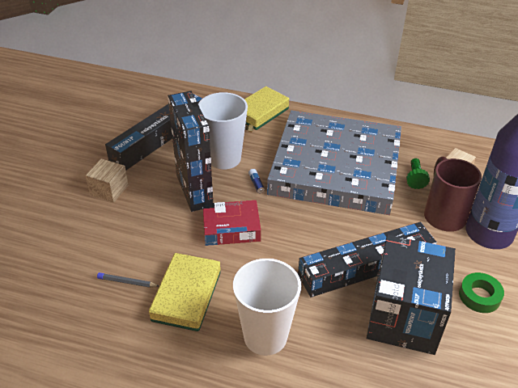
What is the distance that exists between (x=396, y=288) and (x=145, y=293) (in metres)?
0.36

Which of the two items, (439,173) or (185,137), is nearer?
(185,137)

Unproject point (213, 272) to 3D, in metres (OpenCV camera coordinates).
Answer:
(-0.066, 0.113, 0.902)

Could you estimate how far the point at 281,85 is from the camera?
9.080 feet

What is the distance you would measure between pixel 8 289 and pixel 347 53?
234.8 cm

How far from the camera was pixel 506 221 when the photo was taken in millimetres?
928

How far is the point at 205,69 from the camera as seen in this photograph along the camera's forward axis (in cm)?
285.3

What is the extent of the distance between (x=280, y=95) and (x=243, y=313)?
570 millimetres

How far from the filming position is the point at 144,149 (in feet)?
3.65

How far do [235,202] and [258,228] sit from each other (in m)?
0.07

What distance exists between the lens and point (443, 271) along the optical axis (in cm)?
81.3

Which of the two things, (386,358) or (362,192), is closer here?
(386,358)

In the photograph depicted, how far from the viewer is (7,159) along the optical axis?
3.669ft

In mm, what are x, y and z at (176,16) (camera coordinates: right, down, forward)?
(-425, -919, 3217)

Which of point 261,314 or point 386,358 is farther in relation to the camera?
point 386,358

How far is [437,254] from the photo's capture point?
834 mm

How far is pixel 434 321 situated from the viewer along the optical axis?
787 mm
